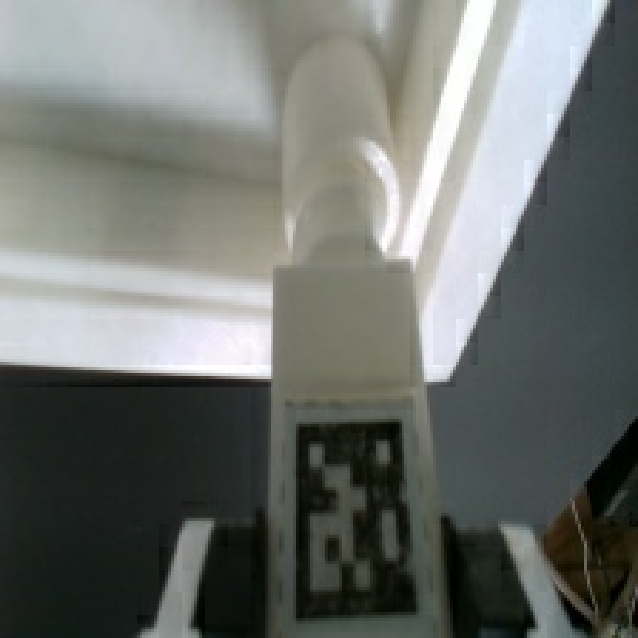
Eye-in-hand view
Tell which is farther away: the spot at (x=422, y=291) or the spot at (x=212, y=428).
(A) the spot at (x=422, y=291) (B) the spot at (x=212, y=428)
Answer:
B
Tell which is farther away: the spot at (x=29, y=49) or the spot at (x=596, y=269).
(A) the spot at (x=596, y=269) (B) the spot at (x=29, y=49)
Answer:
A
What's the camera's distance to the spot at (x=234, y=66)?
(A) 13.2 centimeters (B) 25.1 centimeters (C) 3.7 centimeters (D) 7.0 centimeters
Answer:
A
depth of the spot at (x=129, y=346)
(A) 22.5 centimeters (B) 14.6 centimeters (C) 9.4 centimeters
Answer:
B
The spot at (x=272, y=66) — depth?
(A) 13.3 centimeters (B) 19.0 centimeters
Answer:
A
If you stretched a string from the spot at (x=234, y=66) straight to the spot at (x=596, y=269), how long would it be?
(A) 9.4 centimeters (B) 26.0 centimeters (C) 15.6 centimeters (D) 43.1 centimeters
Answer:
C
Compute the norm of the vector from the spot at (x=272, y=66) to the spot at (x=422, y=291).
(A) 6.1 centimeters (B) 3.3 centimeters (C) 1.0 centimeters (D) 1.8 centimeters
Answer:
A
